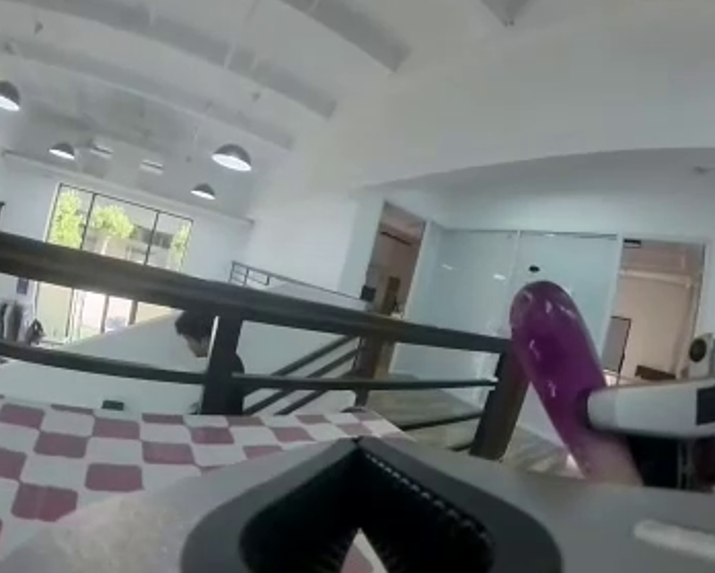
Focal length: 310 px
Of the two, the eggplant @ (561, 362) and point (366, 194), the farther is point (366, 194).
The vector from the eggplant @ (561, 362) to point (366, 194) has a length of 12.8 ft.
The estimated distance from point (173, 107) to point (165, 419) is 18.1 ft.
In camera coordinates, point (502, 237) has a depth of 13.4 ft.
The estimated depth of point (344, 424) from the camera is 2.6 ft.
